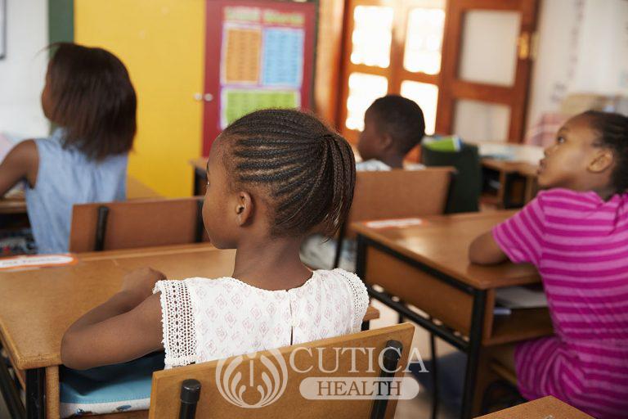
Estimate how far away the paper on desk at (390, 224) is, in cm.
242.1
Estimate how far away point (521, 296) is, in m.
2.27
